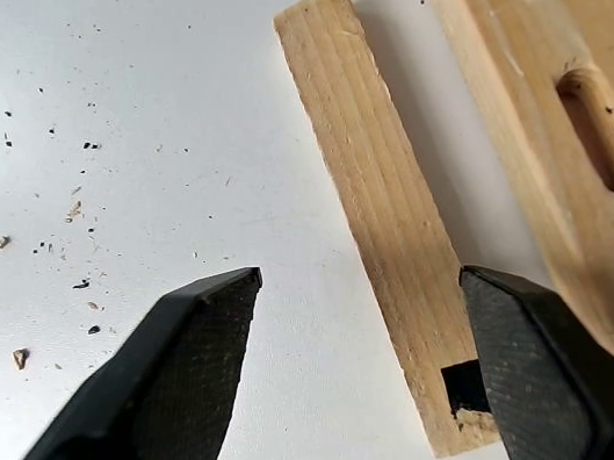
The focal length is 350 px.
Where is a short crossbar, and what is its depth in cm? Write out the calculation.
Location: (374, 208)
Opposite edges: (354, 237), (436, 206)
Span in pixels = √((436 - 354)² + (237 - 206)²) = 88 px
Real span ≈ 2.8 cm
Distance = focal length · real span / span in pixels = 350 · 2.8 / 88 = 11.1 cm
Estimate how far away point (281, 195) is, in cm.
13.3
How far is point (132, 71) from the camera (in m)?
0.15
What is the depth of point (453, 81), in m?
0.13
